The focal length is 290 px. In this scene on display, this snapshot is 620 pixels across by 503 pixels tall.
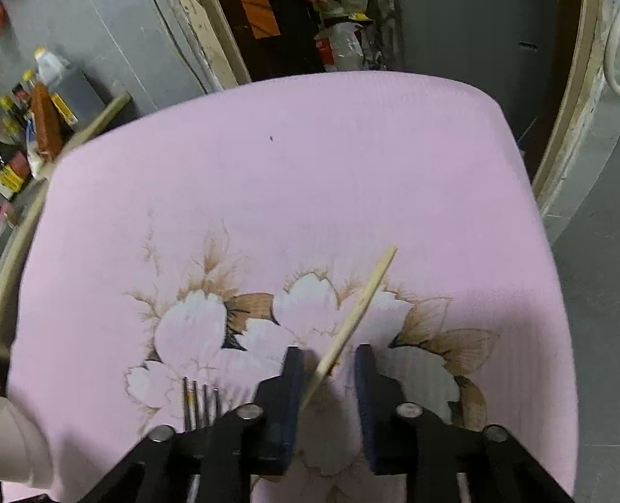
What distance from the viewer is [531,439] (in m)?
0.076

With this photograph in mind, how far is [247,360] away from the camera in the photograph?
0.428 feet

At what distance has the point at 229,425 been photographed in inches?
2.65

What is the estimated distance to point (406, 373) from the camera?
0.356ft

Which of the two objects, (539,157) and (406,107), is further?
(539,157)

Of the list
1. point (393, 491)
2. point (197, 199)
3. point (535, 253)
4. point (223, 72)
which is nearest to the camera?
point (393, 491)

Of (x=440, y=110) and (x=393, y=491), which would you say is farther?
(x=440, y=110)

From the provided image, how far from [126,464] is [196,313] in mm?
107

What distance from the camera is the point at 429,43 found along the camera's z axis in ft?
2.061

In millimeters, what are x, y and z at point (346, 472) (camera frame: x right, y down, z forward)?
(14, 88, 92)

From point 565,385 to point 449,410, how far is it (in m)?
0.059

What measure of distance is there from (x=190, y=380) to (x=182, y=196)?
13.3cm

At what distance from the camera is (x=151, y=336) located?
152 millimetres

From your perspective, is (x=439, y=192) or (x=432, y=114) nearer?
(x=439, y=192)

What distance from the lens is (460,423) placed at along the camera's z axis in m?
0.090

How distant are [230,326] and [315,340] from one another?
4.6cm

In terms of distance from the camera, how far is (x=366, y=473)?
0.296 ft

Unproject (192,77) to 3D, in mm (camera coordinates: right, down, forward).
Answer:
(-238, -356, 483)

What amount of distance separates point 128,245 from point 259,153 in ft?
0.402

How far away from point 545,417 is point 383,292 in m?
0.097

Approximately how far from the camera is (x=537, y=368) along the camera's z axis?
9.0cm

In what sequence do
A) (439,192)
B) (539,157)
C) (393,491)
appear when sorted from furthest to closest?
1. (539,157)
2. (439,192)
3. (393,491)

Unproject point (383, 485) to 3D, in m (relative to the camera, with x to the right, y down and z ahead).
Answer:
(0.028, 0.091, 0.085)
